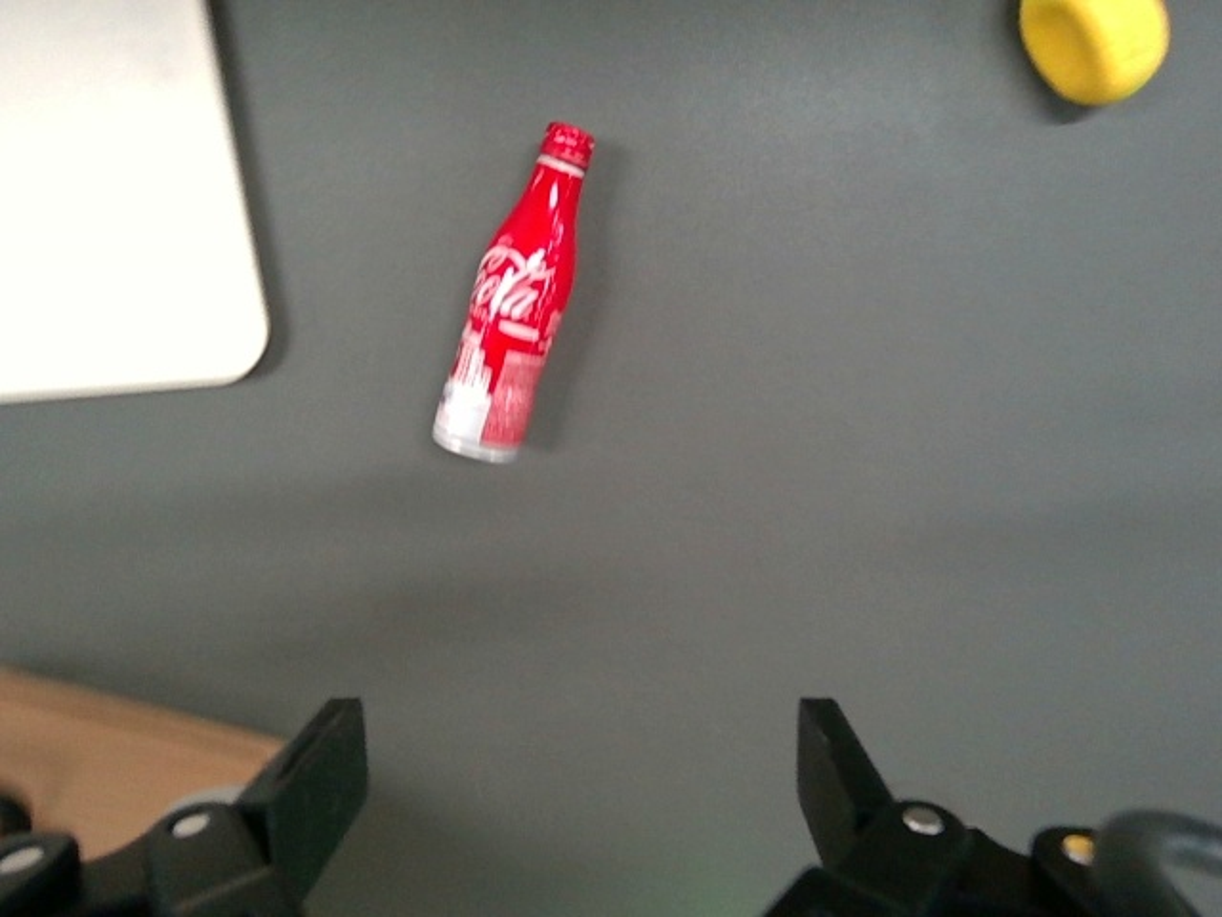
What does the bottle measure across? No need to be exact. 5 centimeters
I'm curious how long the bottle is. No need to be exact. 19 centimeters
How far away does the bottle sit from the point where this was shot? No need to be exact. 40 centimeters
